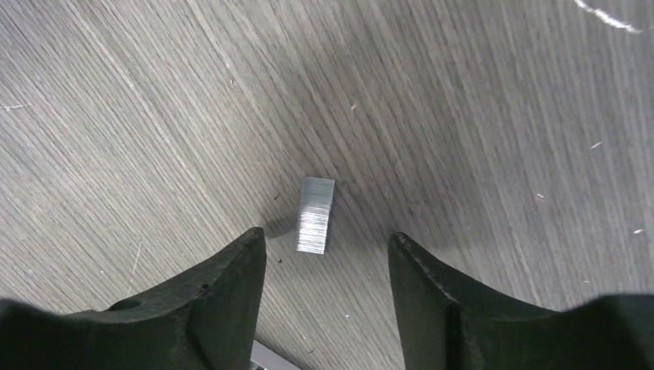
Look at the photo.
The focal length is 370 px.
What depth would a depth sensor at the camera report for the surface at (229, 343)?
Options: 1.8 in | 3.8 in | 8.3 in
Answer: 3.8 in
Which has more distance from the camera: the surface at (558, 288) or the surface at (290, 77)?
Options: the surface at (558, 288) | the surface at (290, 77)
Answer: the surface at (558, 288)
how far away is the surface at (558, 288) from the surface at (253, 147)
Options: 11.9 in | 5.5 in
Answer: 5.5 in
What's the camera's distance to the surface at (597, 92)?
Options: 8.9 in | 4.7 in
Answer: 4.7 in
